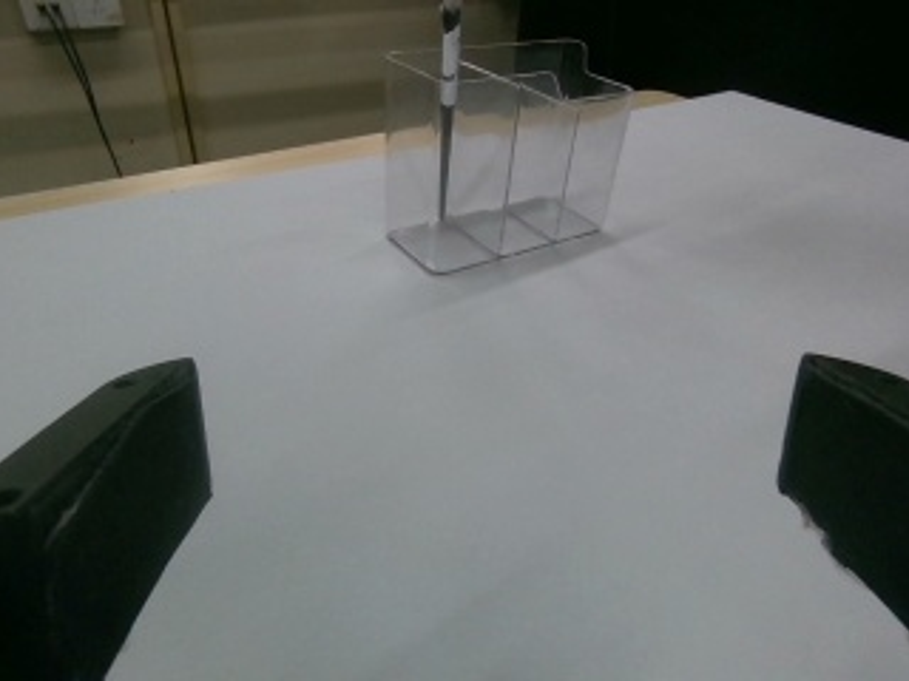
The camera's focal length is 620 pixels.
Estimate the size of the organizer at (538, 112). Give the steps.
Actual size ≈ 13.2 cm
Edge pixels: (387, 157), (617, 157)
Apparent size = 617 - 387 = 230 px
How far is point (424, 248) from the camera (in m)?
0.327
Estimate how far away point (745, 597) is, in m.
0.186
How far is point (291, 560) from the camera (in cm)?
19.0
